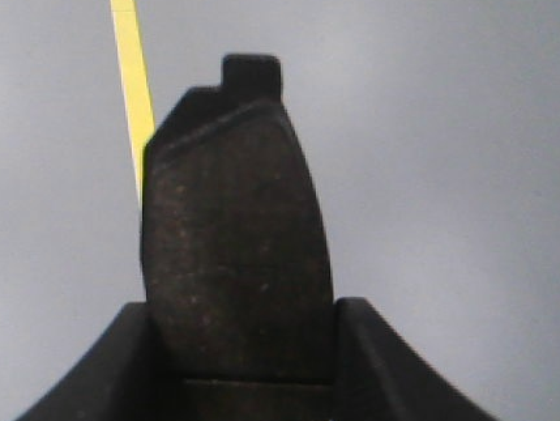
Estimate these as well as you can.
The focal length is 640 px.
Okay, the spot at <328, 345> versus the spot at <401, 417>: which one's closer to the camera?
spot at <401, 417>

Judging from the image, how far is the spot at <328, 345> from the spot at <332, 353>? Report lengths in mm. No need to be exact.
2

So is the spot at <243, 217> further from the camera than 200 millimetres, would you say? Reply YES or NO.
NO

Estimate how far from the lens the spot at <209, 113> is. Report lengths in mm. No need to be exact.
106

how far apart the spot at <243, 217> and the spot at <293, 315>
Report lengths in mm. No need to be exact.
18

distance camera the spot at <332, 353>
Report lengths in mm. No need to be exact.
109

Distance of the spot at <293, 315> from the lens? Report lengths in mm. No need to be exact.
106

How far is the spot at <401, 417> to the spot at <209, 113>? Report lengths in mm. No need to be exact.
55

